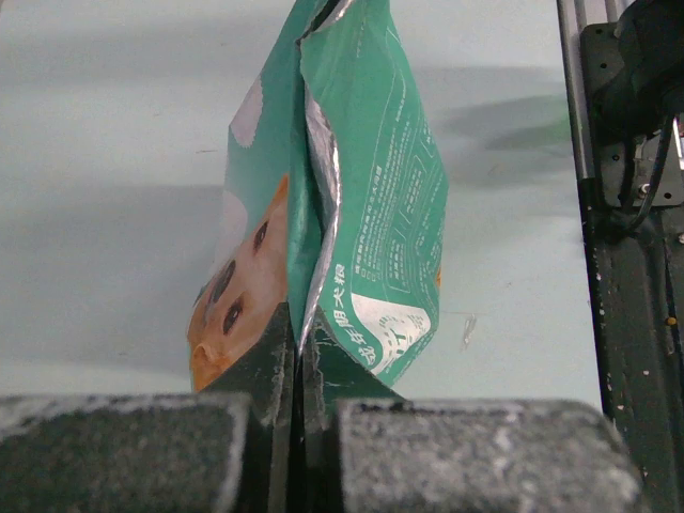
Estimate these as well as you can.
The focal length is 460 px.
### Any idea how far pixel (638, 295) is from pixel (457, 350)?
(1) 81 millimetres
(2) 171 millimetres
(3) 361 millimetres
2

### Which has the larger distance to the camera, pixel (395, 359) or pixel (664, 123)?
(1) pixel (395, 359)
(2) pixel (664, 123)
2

### Which one's nearer, pixel (241, 271) or pixel (457, 350)?
(1) pixel (241, 271)
(2) pixel (457, 350)
1

### Pixel (544, 253): more than 1000 millimetres from the lens or not?
(1) Yes
(2) No
2

### How far from pixel (544, 253) is pixel (241, 271)?
(1) 237 millimetres
(2) 360 millimetres
(3) 545 millimetres
2

### Which one is farther, camera-wise: pixel (638, 295) or pixel (394, 298)?
(1) pixel (638, 295)
(2) pixel (394, 298)
1

### Tell me the distance between pixel (664, 123) and pixel (395, 359).
(1) 724 millimetres
(2) 388 millimetres
(3) 1348 millimetres
(4) 209 millimetres
2

